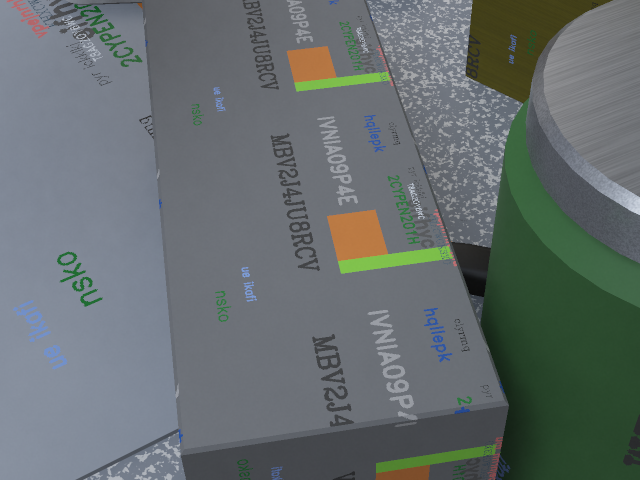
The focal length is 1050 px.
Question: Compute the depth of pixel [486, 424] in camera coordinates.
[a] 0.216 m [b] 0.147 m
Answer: [a]

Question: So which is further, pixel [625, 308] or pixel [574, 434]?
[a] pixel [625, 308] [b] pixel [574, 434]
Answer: [b]

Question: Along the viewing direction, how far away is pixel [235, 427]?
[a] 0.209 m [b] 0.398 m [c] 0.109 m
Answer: [a]

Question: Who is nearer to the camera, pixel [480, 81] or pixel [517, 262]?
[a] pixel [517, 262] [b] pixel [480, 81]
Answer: [a]

